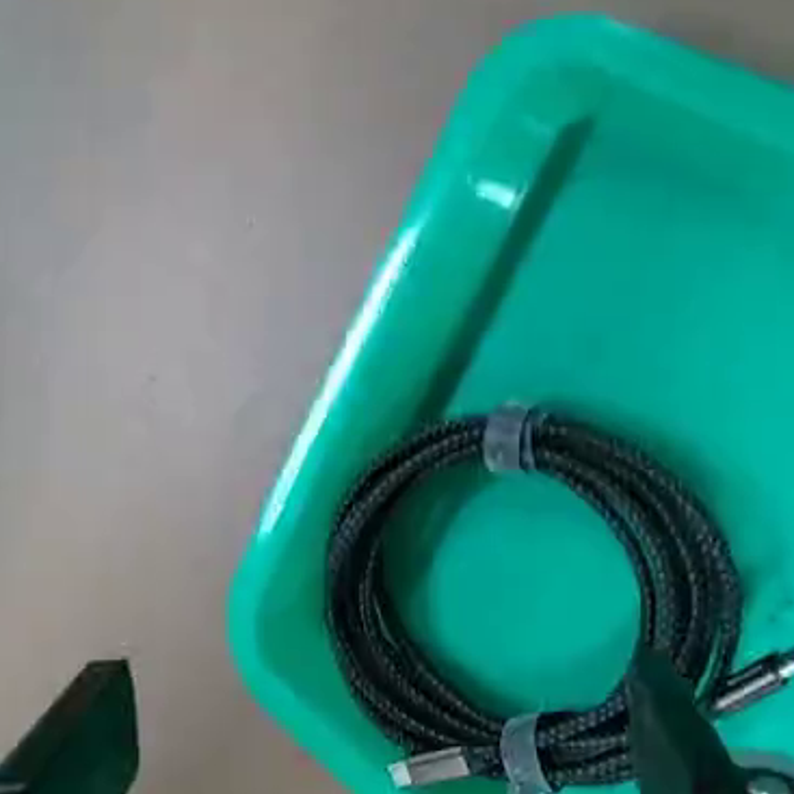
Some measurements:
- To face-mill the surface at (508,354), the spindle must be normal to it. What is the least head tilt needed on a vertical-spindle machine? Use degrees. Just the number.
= 0
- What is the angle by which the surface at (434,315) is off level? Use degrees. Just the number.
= 51
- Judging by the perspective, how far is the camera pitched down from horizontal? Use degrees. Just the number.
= 60
